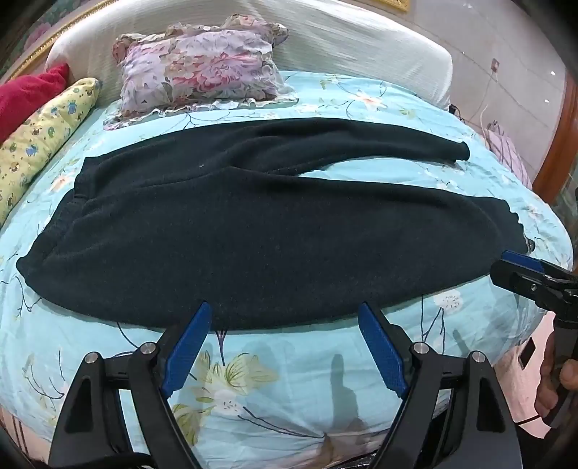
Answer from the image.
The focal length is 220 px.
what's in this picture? a dark piece of clothing spread out on a blue floral bed, with black and blue grippers reaching in from the edges.
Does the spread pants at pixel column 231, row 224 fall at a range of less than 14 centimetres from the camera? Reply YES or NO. NO.
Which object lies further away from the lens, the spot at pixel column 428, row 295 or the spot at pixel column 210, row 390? spot at pixel column 428, row 295
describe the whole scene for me a dark garment is laid out across a bed with a light blue floral cover. a frilly floral pillow sits at the back against a pale headboard, with red and yellow pillows off to the left. black gripper parts with blue pads show at the bottom and right, and someone's hand is at the right edge.
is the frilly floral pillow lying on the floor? no, it's up on the bed.
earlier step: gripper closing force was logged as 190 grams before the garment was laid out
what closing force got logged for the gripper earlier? it was logged as 190 grams.
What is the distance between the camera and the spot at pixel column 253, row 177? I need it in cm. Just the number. 22.7
